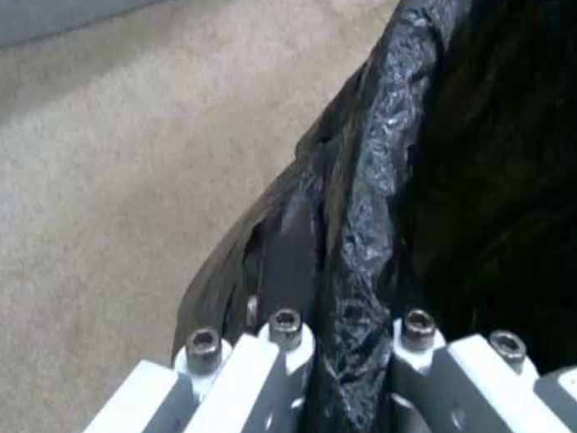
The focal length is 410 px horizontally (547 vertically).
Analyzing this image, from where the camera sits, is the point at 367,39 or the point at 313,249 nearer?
the point at 313,249

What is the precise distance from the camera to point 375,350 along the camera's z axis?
0.306 feet

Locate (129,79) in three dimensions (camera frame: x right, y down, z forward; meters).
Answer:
(-0.197, -0.128, 0.507)

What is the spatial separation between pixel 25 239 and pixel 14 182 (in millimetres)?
53

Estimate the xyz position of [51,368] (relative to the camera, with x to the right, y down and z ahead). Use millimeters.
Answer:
(-217, 104, 368)

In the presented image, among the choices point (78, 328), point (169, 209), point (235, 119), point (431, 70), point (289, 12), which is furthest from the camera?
point (289, 12)

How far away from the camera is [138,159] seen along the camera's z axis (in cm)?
47.0

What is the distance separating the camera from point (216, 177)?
484 mm

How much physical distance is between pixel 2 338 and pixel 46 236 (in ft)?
0.269

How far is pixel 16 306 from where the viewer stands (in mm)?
380

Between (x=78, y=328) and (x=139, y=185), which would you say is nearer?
(x=78, y=328)

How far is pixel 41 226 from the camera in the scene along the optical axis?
1.359ft

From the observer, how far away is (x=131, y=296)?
16.12 inches

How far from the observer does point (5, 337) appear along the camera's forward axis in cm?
36.8

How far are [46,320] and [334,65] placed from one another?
1.445 ft

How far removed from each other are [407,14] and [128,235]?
0.381 m

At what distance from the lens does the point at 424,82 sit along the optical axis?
11.4cm

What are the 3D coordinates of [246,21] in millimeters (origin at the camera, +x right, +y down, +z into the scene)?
(-61, -213, 592)

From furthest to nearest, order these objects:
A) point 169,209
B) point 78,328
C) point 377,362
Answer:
point 169,209 > point 78,328 > point 377,362

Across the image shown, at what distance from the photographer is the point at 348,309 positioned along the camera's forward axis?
3.76 inches

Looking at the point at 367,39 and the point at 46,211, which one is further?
the point at 367,39

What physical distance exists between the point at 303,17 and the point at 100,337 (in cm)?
44.4

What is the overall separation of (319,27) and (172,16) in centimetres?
21.6
